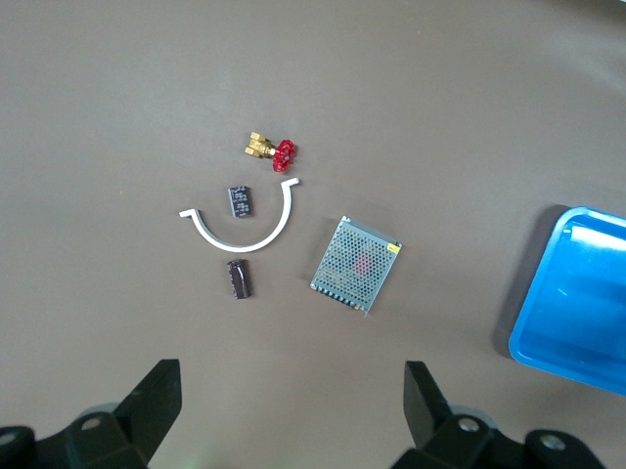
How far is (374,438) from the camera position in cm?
66.5

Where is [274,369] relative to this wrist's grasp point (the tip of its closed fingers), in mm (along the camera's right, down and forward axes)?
(-62, 166, 493)

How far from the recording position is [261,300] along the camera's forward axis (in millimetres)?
642

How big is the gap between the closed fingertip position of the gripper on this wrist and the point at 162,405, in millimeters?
54

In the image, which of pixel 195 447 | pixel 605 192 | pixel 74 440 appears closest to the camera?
pixel 74 440

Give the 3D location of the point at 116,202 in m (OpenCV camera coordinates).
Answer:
(-0.334, -0.060, 0.633)

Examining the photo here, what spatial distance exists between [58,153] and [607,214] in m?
0.879

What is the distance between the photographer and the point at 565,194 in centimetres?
59.6

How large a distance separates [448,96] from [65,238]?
676 mm

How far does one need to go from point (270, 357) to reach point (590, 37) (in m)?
0.711

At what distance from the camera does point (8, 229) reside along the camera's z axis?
0.646 m

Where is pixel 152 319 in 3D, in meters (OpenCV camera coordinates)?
(-0.285, 0.140, 0.656)

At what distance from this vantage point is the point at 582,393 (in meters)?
0.637

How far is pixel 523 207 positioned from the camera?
0.602m

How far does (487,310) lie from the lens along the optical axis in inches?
24.65

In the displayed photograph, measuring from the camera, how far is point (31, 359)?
0.676 meters

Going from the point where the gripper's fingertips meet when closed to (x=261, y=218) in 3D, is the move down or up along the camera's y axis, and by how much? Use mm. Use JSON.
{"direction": "up", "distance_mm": 96}

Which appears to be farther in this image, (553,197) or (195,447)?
(195,447)

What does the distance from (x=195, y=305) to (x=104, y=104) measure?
0.363 m

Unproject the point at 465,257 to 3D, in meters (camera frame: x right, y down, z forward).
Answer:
(0.243, 0.031, 0.616)

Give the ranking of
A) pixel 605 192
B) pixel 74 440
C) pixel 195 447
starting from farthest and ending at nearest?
pixel 195 447, pixel 605 192, pixel 74 440

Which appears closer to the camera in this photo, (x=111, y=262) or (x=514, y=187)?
(x=514, y=187)

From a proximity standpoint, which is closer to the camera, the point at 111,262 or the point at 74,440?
the point at 74,440

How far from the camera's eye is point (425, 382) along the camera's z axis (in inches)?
5.10

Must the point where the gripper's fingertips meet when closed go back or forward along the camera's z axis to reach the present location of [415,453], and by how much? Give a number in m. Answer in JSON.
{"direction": "back", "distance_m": 0.078}

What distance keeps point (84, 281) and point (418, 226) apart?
0.576 m

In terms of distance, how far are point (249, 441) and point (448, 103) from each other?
2.188 ft
